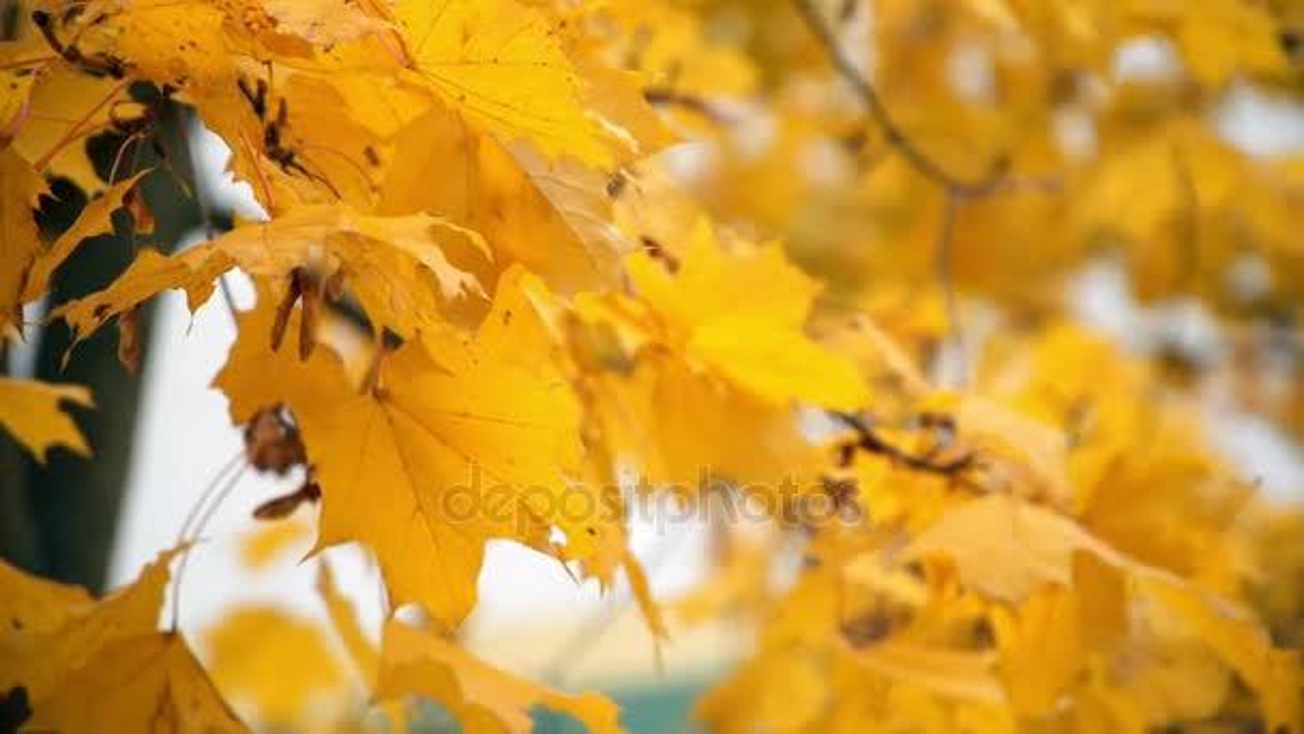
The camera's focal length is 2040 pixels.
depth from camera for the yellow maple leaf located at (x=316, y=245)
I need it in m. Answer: ~0.672 m
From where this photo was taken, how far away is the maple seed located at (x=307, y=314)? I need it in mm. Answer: ~728 mm
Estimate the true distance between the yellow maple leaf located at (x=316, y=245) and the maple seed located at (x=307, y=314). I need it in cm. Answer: ~6.1 cm
